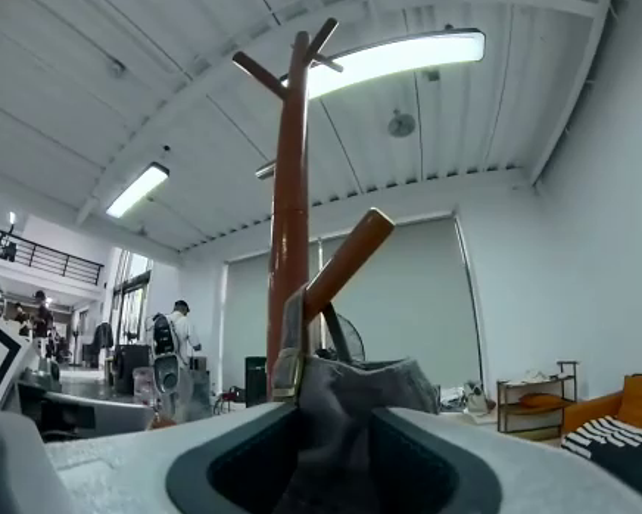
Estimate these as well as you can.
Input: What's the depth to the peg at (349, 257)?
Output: Close to 0.12 meters.
